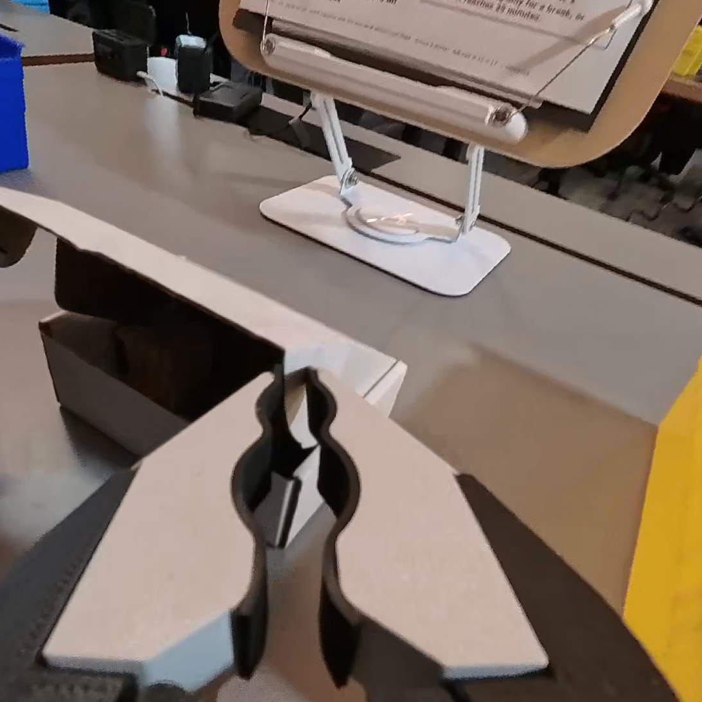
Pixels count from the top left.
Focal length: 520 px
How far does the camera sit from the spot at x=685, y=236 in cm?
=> 311.0cm
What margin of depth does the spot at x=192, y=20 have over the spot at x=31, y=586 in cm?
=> 225.5cm
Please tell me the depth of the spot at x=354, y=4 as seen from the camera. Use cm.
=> 41.3cm
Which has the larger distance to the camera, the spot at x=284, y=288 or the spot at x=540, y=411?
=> the spot at x=284, y=288
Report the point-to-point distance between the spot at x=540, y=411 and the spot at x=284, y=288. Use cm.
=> 21.2cm
